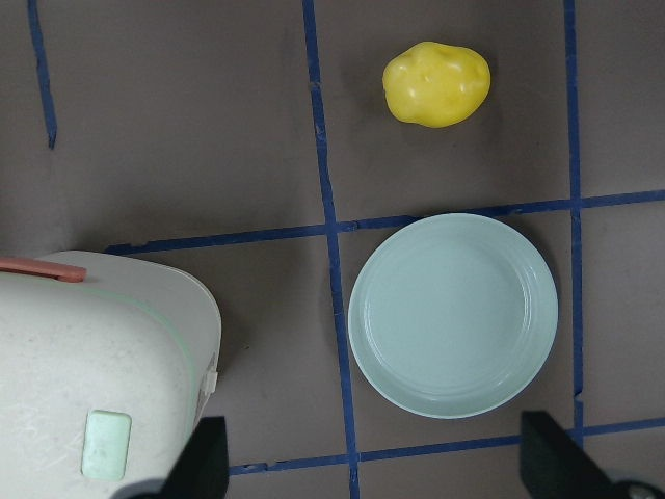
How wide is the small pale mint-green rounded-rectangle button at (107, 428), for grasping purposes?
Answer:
1.0 in
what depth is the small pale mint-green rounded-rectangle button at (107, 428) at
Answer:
11.4 in
